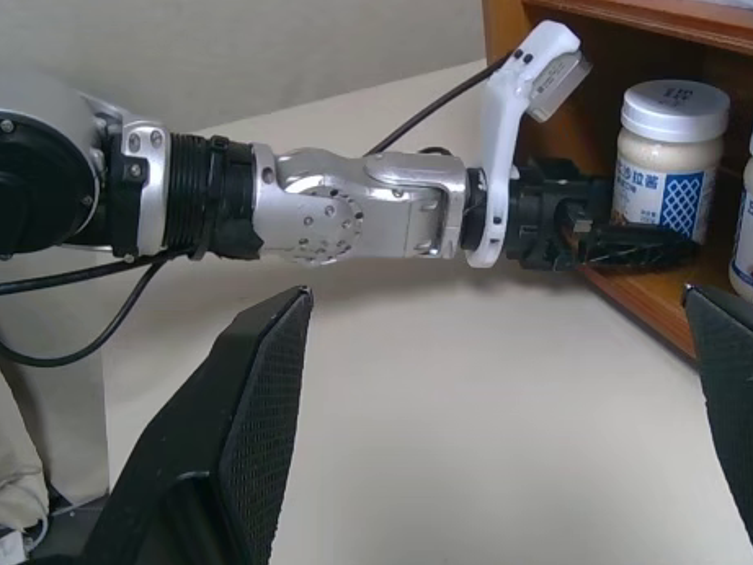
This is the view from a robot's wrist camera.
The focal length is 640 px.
- What size is the bottle at (x=673, y=120) along its longest edge? No need to be exact.
- Somewhere around 0.08 m.
- Does the bottle at (x=673, y=120) stretch wider than 0.072 m?
- No.
- the depth at the bottle at (x=673, y=120)? No need to be exact.
- About 0.32 m.
